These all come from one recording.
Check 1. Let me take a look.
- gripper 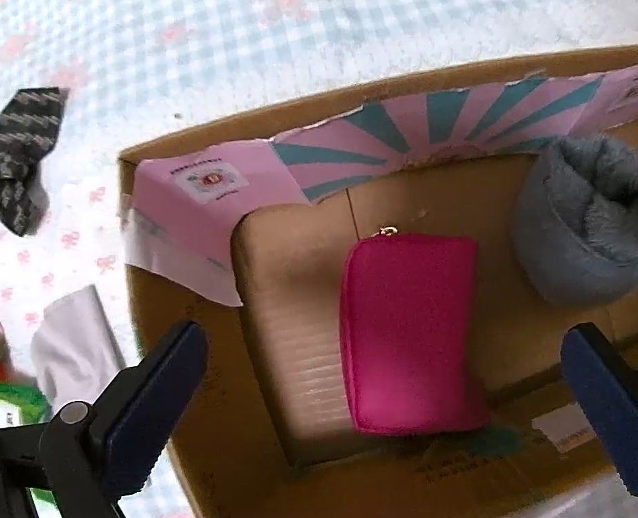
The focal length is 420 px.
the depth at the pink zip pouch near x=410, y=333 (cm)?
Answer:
Approx. 18.0 cm.
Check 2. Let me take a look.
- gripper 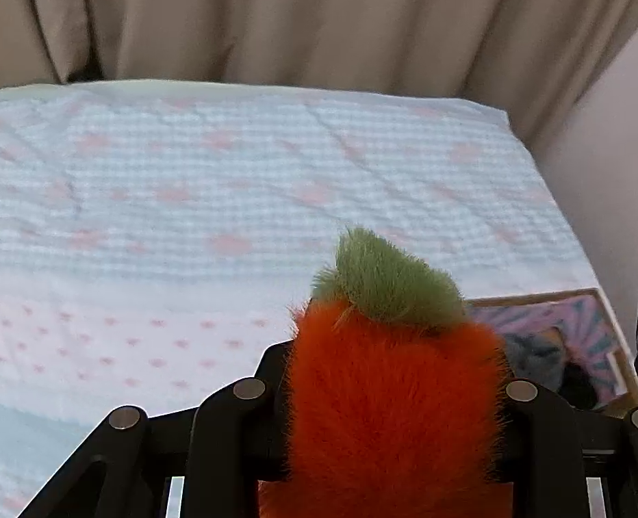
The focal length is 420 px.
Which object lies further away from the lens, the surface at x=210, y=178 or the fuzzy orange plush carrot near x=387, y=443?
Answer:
The surface at x=210, y=178.
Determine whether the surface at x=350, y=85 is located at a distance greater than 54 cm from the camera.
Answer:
Yes.
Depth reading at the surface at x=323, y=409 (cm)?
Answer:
Approx. 8.0 cm.
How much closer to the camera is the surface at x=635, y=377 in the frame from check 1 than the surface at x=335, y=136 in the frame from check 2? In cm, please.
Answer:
58.4 cm.
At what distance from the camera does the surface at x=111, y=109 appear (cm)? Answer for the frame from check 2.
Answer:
Approx. 61.2 cm.
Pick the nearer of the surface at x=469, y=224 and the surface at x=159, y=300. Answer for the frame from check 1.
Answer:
The surface at x=159, y=300.
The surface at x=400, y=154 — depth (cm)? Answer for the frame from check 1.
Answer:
Approx. 19.8 cm.
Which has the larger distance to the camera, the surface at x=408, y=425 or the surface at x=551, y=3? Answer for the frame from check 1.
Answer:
The surface at x=551, y=3.
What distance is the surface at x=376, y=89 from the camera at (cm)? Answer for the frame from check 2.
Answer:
Approx. 71.5 cm.
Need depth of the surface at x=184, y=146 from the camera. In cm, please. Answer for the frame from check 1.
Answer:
Approx. 15.7 cm.
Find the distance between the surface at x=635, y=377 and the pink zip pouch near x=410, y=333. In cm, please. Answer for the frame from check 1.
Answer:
Approx. 11.4 cm.
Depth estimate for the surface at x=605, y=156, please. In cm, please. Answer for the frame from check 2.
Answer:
Approx. 68.7 cm.
